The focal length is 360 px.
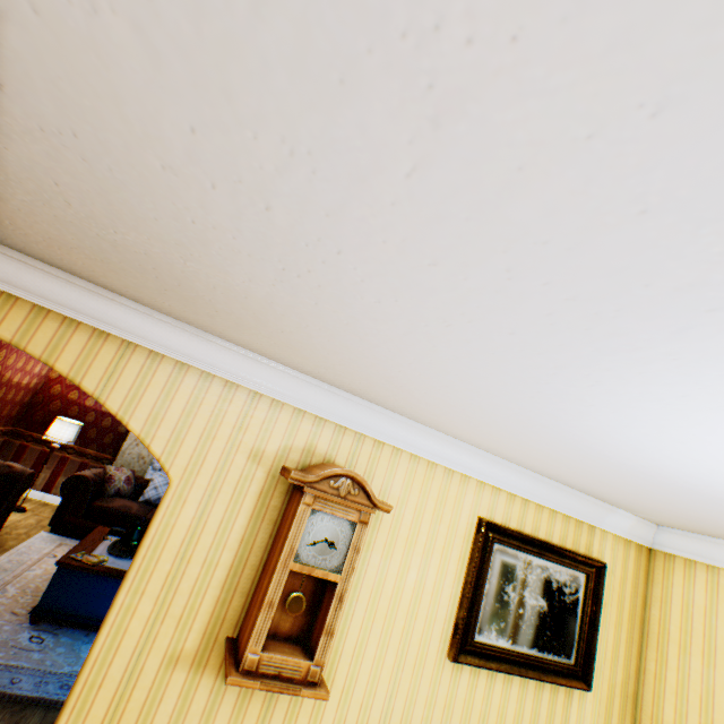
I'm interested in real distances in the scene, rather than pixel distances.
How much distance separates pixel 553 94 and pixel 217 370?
7.39ft

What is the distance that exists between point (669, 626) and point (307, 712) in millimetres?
3167

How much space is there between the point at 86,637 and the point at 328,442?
4183 mm

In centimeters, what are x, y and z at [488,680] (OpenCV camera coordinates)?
(94, 238, 271)

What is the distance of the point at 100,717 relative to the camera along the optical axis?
1.89 m

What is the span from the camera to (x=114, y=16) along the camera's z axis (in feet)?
1.79

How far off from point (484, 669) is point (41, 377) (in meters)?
9.73

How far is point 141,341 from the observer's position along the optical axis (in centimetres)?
221

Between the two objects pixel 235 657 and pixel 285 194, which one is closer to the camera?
pixel 285 194

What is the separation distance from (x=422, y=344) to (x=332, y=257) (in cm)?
50

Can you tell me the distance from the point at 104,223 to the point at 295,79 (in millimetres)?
1069

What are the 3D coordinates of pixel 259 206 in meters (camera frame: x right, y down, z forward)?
(-0.25, -0.37, 0.87)

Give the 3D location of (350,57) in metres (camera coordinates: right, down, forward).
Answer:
(-0.02, -0.41, 0.49)

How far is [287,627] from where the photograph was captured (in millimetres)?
2146

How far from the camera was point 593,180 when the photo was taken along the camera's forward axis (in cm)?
53

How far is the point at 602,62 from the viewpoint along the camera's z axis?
1.33ft

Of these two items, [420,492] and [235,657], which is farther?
[420,492]

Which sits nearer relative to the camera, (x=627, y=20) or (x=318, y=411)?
(x=627, y=20)

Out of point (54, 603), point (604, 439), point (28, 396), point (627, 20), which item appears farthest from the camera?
point (28, 396)

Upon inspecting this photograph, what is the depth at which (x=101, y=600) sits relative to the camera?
4.27 m

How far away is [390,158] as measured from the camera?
617 millimetres

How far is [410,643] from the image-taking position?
2.54 meters

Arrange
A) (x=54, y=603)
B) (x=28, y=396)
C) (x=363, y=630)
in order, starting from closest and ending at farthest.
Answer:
1. (x=363, y=630)
2. (x=54, y=603)
3. (x=28, y=396)
